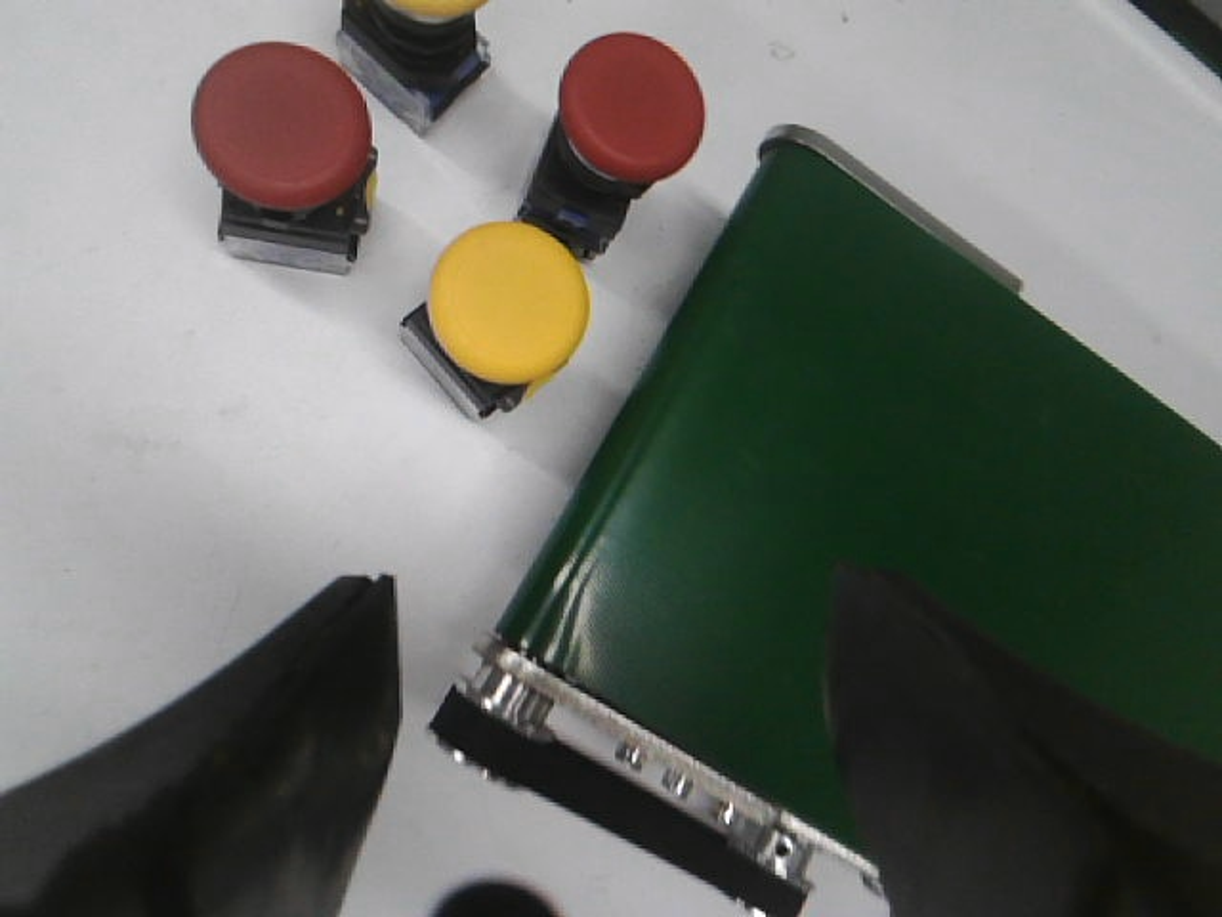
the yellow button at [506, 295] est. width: 0.038 m.
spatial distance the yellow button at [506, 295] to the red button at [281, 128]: 0.062 m.
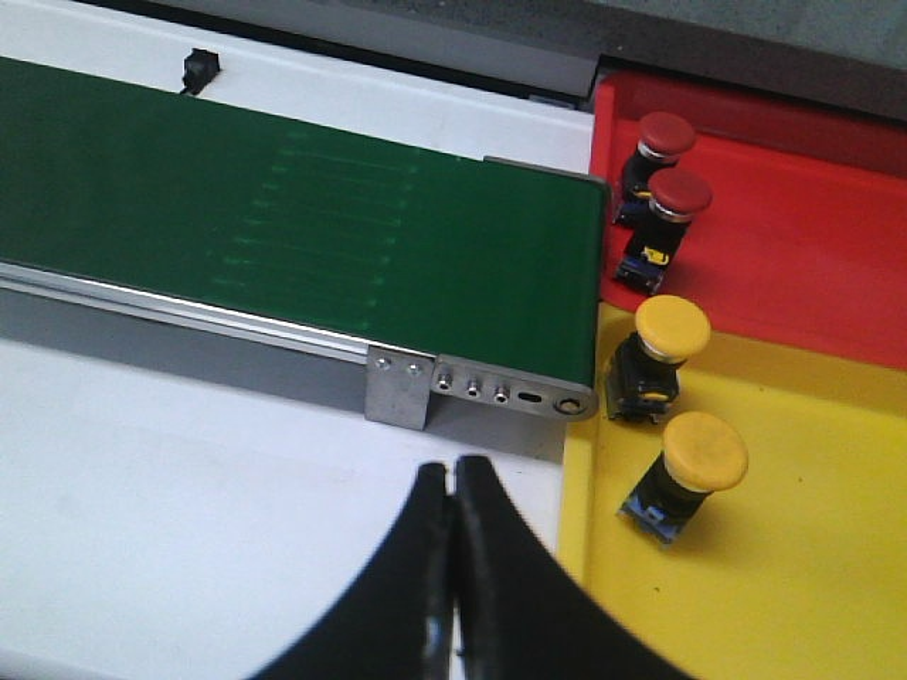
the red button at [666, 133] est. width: 0.035 m.
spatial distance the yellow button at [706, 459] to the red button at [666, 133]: 0.228 m.
